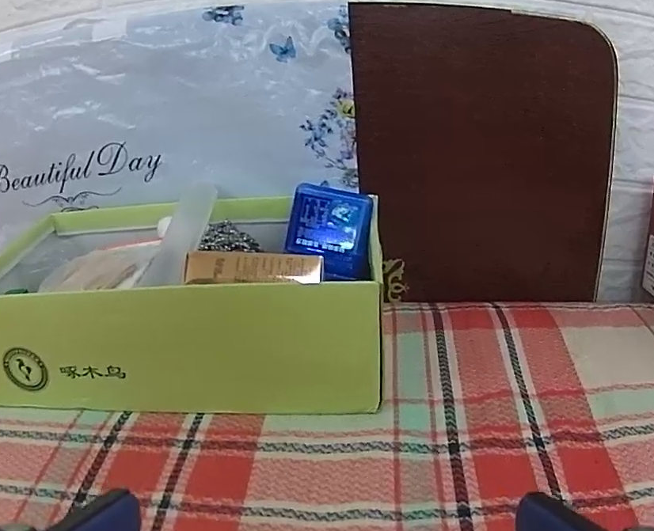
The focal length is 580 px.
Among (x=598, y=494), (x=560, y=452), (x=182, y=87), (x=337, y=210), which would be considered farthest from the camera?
(x=182, y=87)

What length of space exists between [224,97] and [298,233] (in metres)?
0.128

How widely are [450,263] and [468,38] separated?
18.2cm

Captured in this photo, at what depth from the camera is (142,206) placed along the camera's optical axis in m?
0.458

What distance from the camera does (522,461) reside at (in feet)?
0.969

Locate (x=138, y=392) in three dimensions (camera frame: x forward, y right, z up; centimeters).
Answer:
(34.3, -11.7, -7.6)

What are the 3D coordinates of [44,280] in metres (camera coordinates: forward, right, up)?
(0.441, -0.229, -0.007)

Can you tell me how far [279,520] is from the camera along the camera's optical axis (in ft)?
0.876

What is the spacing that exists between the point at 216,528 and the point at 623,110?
1.452 ft

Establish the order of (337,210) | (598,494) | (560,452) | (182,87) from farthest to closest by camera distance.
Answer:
(182,87), (337,210), (560,452), (598,494)

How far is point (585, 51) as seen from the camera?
0.411 meters

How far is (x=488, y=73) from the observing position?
16.60 inches

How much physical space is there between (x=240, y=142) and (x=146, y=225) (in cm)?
10.2

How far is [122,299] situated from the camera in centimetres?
31.5

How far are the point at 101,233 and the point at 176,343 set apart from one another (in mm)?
189

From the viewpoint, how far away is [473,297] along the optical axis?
0.484m

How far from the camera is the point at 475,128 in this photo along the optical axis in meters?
0.436

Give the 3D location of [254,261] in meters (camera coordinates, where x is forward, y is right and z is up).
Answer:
(0.336, -0.041, 0.003)

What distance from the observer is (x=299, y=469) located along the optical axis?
300mm

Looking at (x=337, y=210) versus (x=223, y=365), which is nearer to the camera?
(x=223, y=365)

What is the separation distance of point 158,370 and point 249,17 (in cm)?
26.5

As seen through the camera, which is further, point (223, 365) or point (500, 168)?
point (500, 168)
